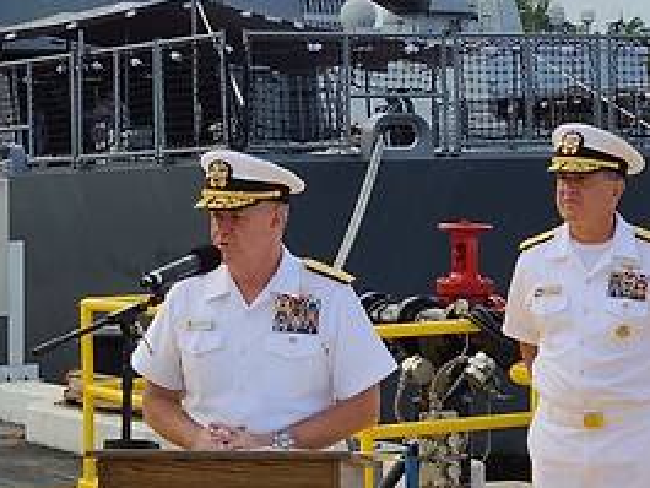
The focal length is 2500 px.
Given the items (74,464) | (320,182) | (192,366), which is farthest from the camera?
(320,182)

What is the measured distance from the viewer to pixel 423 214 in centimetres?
1536

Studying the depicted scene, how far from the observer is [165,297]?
580 cm

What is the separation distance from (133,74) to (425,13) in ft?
46.2

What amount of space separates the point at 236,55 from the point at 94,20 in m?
4.34

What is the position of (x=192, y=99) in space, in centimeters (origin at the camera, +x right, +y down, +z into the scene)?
(-84, -92, 1586)

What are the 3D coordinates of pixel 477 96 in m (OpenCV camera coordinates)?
(0.97, -0.94, 15.99)

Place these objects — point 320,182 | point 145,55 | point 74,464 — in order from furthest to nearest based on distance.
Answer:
point 145,55
point 320,182
point 74,464

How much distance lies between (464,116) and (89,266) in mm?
2702

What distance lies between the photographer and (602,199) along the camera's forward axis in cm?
592

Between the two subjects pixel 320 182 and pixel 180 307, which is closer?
pixel 180 307

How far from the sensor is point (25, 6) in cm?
2483

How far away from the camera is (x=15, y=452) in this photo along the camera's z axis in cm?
1205

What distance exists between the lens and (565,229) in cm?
605

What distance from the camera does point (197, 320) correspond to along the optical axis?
5432mm

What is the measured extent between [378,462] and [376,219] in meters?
5.98

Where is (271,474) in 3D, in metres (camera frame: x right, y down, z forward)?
(-0.11, 0.45, 4.88)

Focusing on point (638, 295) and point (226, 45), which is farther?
point (226, 45)

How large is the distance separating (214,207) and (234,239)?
94mm

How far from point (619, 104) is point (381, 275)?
2270 millimetres

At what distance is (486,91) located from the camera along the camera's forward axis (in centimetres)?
1608

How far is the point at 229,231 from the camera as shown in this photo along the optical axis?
537 centimetres

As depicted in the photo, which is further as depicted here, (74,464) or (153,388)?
(74,464)
